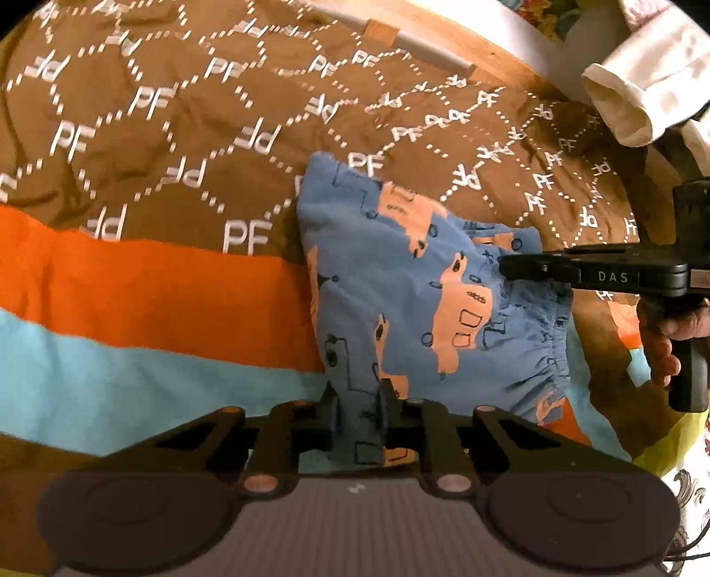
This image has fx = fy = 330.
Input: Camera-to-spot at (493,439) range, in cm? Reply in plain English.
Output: About 7.5 centimeters.
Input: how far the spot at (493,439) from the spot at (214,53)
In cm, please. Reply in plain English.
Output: Straight line: 33.6 centimeters.
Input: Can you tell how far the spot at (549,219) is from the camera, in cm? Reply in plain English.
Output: It's 33.2 centimeters away.
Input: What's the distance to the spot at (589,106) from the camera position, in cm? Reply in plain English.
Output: Estimated at 38.9 centimeters.
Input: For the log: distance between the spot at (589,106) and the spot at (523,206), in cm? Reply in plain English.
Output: Close to 32.8 centimeters.
